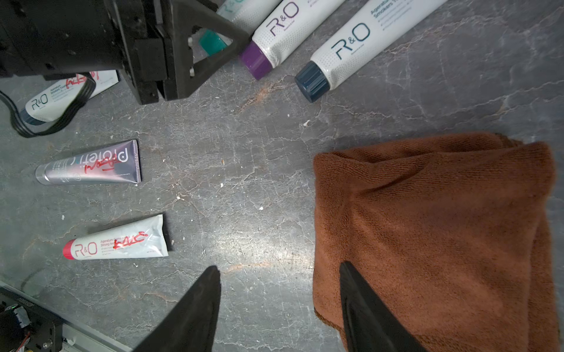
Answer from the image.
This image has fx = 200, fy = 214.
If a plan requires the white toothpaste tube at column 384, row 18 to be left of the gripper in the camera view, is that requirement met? no
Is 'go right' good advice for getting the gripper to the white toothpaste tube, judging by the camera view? yes
